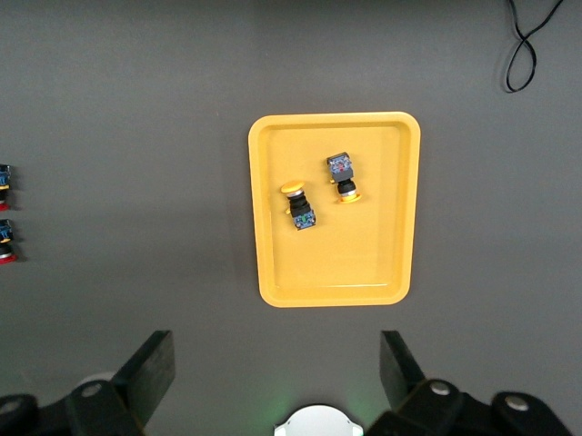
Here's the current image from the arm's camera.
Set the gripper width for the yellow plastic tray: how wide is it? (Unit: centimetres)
26.4 centimetres.
